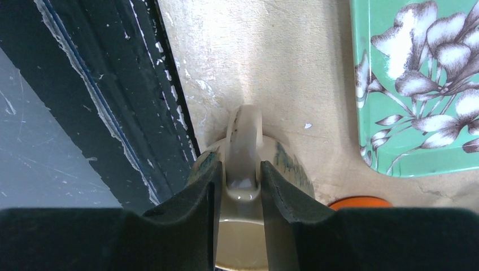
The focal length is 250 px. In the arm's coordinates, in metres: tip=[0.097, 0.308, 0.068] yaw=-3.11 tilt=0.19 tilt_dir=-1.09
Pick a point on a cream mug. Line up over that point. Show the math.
Cream mug: at (247, 148)
Spot straight below the gripper: (241, 164)
Gap right in the image ≈ 0.003 m
Gap up in the image ≈ 0.009 m
Image right, in the arm's axes = (cos(yaw), sin(yaw)) = (cos(-3.11), sin(-3.11)) = (-1.000, -0.032)
Image up, in the arm's axes = (-sin(yaw), cos(yaw)) = (0.032, -1.000)
Move = gap right × image right + gap up × image up = 0.003 × (-1.000, -0.032) + 0.009 × (0.032, -1.000) = (-0.003, -0.009) m
Target = tip + move = (0.097, 0.308) + (-0.003, -0.009) = (0.094, 0.299) m
Length of the move = √((-0.003)² + (-0.009)²) = 0.009 m
Lined up before moving (within 0.02 m)? 0.009 < 0.02, so yes
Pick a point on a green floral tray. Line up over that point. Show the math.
Green floral tray: at (416, 36)
Spot straight below the gripper: (241, 164)
Gap right in the image ≈ 0.099 m
Gap up in the image ≈ 0.061 m
Image right, in the arm's axes = (cos(yaw), sin(yaw)) = (cos(-3.11), sin(-3.11)) = (-1.000, -0.032)
Image up, in the arm's axes = (-sin(yaw), cos(yaw)) = (0.032, -1.000)
Move = gap right × image right + gap up × image up = 0.099 × (-1.000, -0.032) + 0.061 × (0.032, -1.000) = (-0.097, -0.064) m
Target = tip + move = (0.097, 0.308) + (-0.097, -0.064) = (0.000, 0.244) m
Length of the move = √((-0.097)² + (-0.064)²) = 0.116 m
Lined up before moving (within 0.02 m)? 0.116 ≥ 0.02, so no
